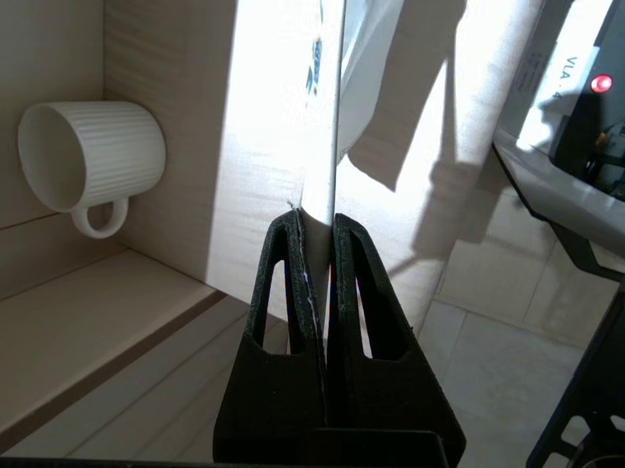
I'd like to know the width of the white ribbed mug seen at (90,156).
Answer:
12.2 centimetres
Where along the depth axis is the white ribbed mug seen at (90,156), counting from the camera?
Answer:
33.2 centimetres
